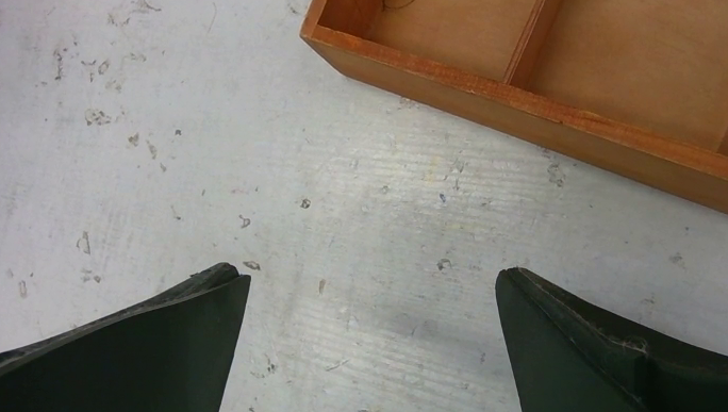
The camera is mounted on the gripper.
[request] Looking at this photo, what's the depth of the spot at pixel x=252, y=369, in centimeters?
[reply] about 24.3 centimeters
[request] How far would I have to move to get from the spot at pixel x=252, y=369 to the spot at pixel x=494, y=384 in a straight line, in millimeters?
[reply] about 124 millimeters
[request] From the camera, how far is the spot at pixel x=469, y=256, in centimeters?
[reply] about 21.1 centimeters
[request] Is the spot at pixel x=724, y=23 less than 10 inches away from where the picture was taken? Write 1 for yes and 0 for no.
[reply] 1
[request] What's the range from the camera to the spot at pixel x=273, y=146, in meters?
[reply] about 0.251 meters
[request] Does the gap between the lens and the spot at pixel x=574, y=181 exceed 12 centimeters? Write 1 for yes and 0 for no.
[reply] 1
